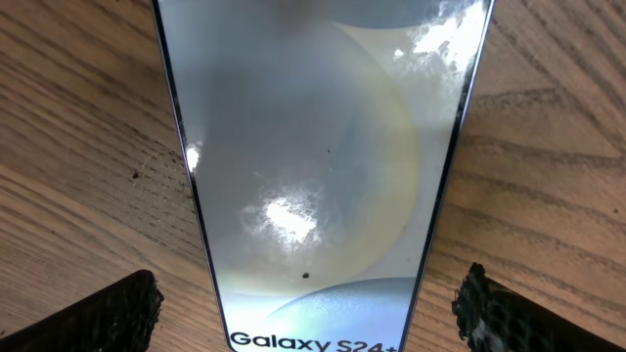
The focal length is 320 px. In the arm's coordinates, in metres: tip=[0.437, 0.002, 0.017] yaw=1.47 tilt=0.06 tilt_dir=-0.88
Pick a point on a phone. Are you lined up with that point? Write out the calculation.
Phone: pixel (320, 84)
Spot straight below the gripper: (313, 256)
Gap right in the image ≈ 0.001 m
Gap up in the image ≈ 0.057 m
Image right, in the arm's axes = (cos(yaw), sin(yaw)) = (cos(1.47), sin(1.47)) = (0.101, 0.995)
Image up, in the arm's axes = (-sin(yaw), cos(yaw)) = (-0.995, 0.101)
Move = gap right × image right + gap up × image up = 0.001 × (0.101, 0.995) + 0.057 × (-0.995, 0.101) = (-0.057, 0.007) m
Target = tip + move = (0.437, 0.002) + (-0.057, 0.007) = (0.380, 0.009) m
Length of the move = √((-0.057)² + 0.007²) = 0.057 m
Lined up (within 0.02 m)? 0.057 ≥ 0.02, so no
